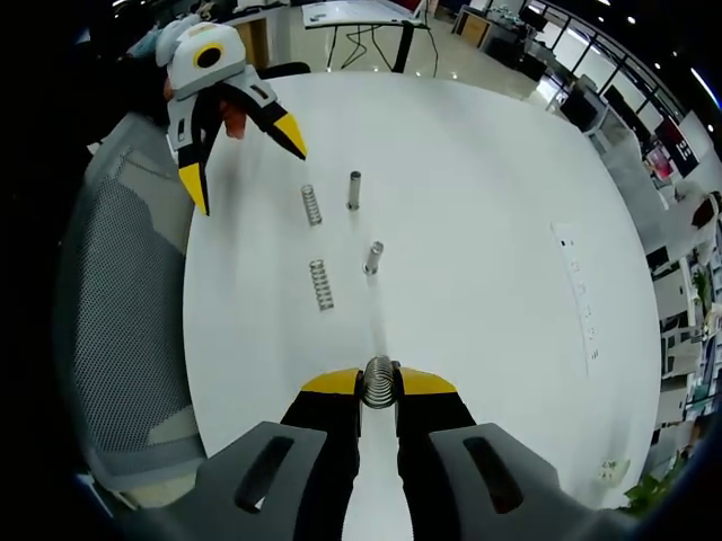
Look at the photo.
point (317, 367) distance from viewpoint (cm) = 21.9
less depth (point (324, 129) vs point (503, 392)) = point (503, 392)
farther one between point (393, 105) and point (327, 280) = point (393, 105)
point (394, 127) distance from viewpoint (cm) = 35.3
lens-to-point (475, 153) distance (cm) = 36.0
Euclidean point (393, 105)–point (394, 127) (cm) = 7.9
